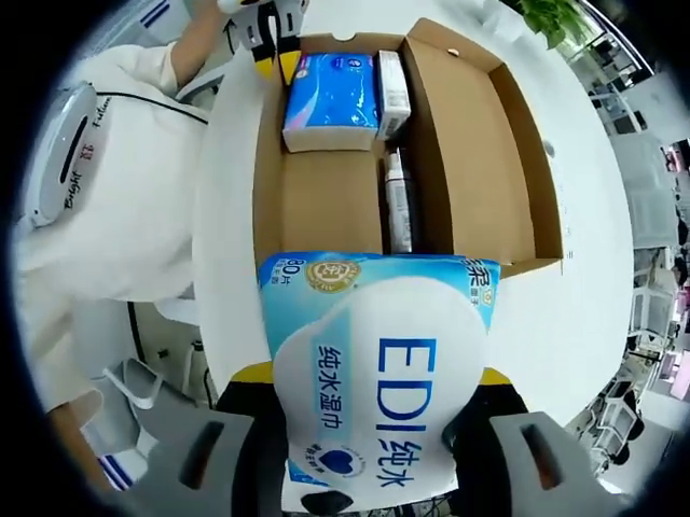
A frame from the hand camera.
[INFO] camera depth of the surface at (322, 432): 65 mm
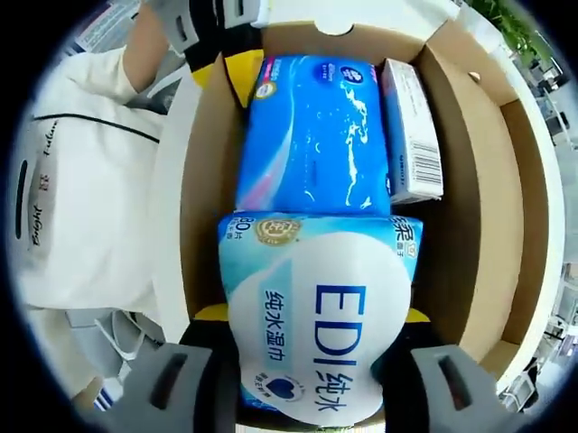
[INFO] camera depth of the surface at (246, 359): 67 mm
